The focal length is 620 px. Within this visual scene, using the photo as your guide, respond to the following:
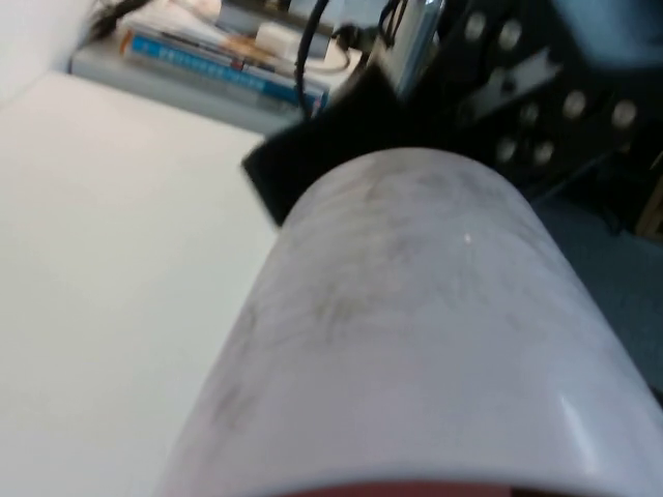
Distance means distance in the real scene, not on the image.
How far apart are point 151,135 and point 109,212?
0.632 ft

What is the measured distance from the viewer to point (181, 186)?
731 millimetres

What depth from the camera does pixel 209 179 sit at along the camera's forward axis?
763 mm

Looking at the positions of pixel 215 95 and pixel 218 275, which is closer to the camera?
pixel 218 275

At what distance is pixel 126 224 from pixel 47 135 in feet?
0.595

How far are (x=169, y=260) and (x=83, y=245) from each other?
7.9 cm

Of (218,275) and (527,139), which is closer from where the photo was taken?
(527,139)

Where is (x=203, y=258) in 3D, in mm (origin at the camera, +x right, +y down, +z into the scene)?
(-126, 2, 636)

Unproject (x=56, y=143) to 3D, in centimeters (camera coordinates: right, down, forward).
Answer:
(-30.9, -13.0, 72.0)

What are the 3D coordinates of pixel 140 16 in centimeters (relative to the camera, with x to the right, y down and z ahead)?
(-25.7, -33.2, 86.7)

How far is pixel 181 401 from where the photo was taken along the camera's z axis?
0.487 metres

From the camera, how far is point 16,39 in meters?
0.720

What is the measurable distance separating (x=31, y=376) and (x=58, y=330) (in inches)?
1.98

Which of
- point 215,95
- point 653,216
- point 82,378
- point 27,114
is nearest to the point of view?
point 82,378

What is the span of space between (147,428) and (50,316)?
0.441ft

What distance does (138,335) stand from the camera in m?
0.527

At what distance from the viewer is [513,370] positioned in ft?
0.306

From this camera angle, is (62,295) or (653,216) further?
(653,216)

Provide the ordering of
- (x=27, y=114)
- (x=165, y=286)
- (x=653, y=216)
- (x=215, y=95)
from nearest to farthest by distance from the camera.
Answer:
(x=165, y=286), (x=27, y=114), (x=215, y=95), (x=653, y=216)

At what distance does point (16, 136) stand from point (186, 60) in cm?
26.1

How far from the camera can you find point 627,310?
2053 millimetres

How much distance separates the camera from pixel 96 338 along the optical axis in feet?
1.676

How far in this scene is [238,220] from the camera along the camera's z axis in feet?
2.340
